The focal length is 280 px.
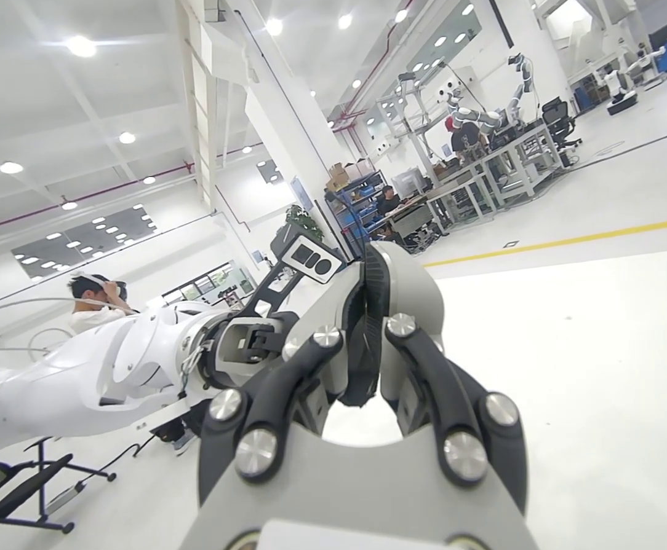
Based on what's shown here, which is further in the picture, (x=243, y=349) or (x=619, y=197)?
(x=619, y=197)

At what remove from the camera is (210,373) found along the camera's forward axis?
240mm

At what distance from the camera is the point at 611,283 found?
0.377m

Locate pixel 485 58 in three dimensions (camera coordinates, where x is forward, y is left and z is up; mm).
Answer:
(5219, -3228, 4614)

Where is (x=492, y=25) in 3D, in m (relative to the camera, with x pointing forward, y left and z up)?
(4.921, -3.220, 5.051)

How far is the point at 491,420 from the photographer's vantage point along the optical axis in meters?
0.064

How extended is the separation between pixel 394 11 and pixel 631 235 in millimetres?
6556

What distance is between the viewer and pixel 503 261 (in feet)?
7.322

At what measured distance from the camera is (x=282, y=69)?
4849 mm

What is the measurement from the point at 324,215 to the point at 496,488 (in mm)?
5210

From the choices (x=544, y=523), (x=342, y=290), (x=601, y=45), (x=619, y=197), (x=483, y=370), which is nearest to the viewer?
(x=342, y=290)

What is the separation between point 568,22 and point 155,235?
966.9cm

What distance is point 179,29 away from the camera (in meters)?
4.650

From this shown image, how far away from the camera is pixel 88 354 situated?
0.319 meters

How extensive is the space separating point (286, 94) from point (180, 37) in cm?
187.6

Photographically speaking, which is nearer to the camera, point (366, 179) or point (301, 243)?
point (301, 243)

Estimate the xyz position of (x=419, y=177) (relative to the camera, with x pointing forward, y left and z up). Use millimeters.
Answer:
(4304, -1449, 1627)

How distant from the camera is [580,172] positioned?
318.2 centimetres

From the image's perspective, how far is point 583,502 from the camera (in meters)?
0.200

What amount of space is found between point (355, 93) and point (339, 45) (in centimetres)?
136.4

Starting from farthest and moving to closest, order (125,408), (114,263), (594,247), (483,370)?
(114,263) > (594,247) > (483,370) > (125,408)

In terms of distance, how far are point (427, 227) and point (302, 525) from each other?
466.7 centimetres

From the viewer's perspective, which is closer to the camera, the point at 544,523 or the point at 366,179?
the point at 544,523
